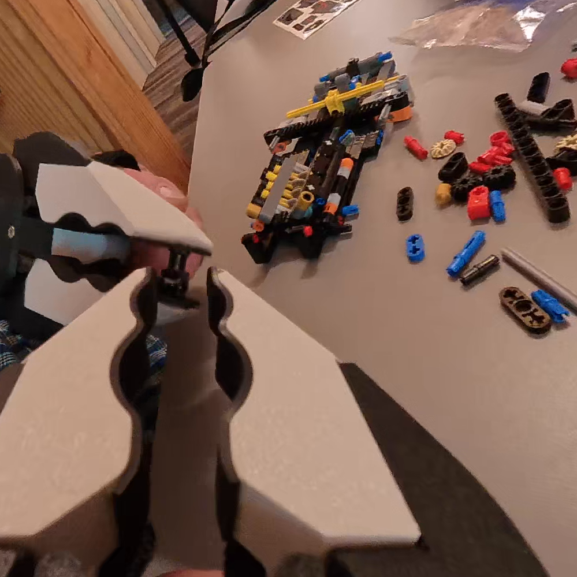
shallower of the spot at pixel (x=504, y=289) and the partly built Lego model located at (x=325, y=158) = The spot at pixel (x=504, y=289)
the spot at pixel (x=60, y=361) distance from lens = 3 inches
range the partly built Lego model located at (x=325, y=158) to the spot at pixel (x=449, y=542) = 10 inches
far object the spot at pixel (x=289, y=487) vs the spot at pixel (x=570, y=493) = The spot at pixel (x=570, y=493)
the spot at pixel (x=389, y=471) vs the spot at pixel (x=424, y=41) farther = The spot at pixel (x=424, y=41)
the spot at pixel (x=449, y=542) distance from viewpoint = 3 inches
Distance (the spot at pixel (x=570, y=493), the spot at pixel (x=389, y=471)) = 4 inches
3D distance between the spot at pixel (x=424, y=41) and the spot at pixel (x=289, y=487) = 15 inches
